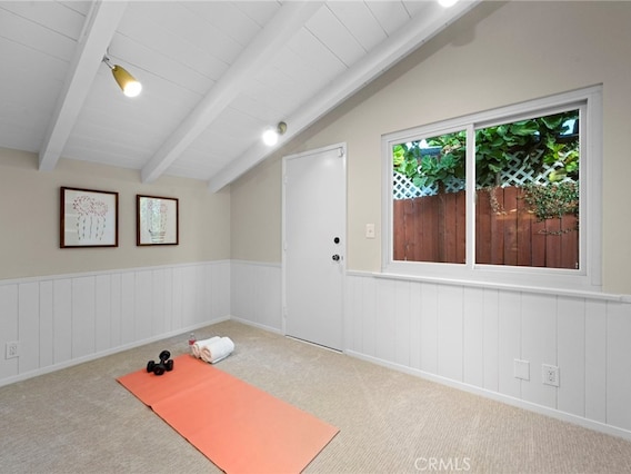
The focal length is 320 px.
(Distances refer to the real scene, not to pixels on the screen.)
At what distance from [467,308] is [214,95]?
247 centimetres

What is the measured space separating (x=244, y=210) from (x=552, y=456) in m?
3.39

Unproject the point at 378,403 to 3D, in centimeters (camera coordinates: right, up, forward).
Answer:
(42, -113, 217)

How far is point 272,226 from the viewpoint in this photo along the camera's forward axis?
3627mm

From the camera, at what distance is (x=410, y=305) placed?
2640mm

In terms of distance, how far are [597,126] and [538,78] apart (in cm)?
46

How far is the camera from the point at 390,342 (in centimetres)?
274

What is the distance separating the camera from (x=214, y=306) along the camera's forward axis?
3.89 meters

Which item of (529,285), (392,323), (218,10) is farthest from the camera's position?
(392,323)

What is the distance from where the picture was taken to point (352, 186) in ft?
9.68

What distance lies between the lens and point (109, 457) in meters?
1.59

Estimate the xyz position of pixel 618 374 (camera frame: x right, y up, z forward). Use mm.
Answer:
(1740, -791, 1912)

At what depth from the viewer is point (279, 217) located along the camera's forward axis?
357 cm

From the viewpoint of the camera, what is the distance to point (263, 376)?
2.53 metres

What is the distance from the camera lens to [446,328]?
248cm

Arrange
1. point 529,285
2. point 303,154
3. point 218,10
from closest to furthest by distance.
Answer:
point 218,10
point 529,285
point 303,154

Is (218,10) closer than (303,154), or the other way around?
(218,10)

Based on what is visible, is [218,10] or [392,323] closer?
[218,10]

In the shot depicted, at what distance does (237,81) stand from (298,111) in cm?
83

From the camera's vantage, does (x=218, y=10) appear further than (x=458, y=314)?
No

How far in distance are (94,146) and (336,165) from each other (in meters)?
2.13

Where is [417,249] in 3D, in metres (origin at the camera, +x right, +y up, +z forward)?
(0.85, -0.11, 2.72)

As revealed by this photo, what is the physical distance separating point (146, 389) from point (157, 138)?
2.09m
